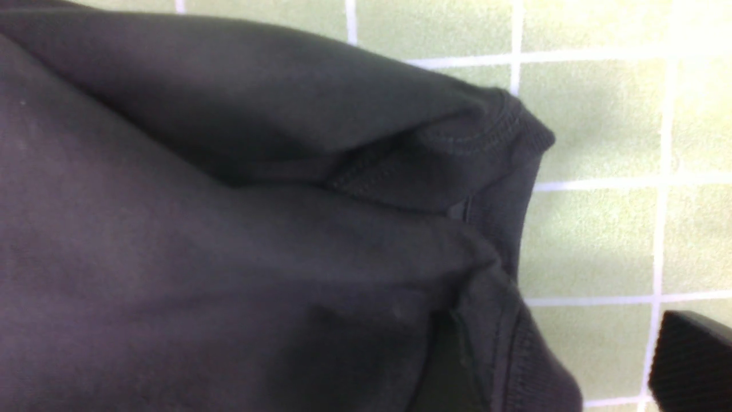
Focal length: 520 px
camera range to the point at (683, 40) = 15.3 cm.
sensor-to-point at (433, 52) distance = 15.1 cm.
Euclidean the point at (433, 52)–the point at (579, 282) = 8.8 cm.
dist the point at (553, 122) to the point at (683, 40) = 4.4 cm.
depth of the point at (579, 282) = 17.2 cm.
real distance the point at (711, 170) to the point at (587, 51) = 5.7 cm.
